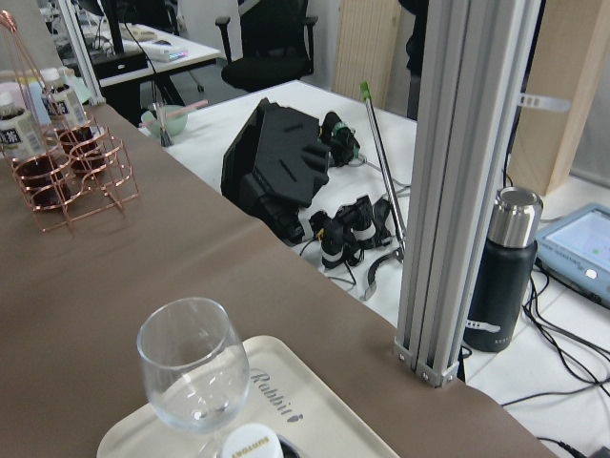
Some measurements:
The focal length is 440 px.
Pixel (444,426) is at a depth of 0.441 metres.
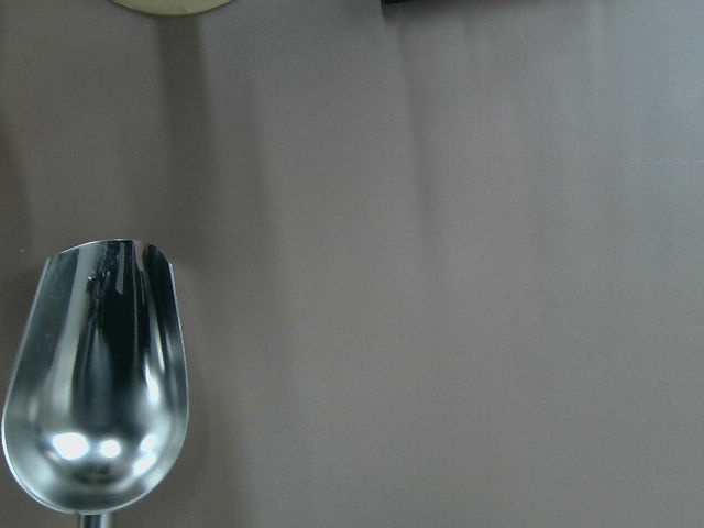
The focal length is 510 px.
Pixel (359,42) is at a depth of 0.309 metres.
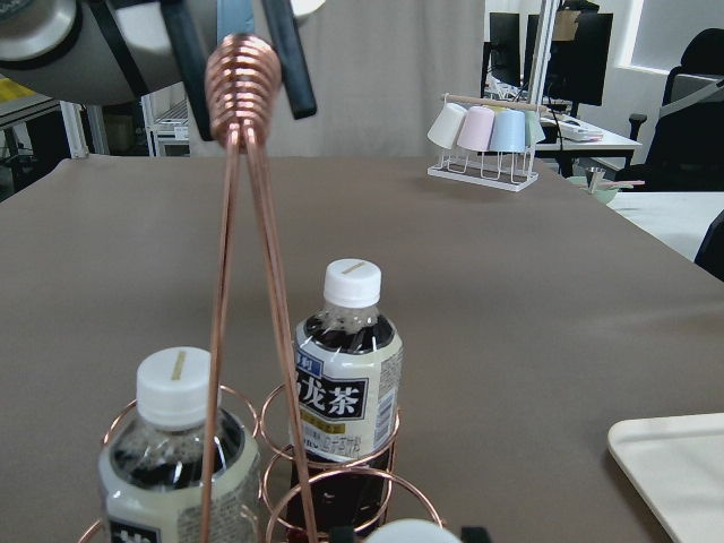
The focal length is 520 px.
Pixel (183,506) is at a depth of 0.201 metres.
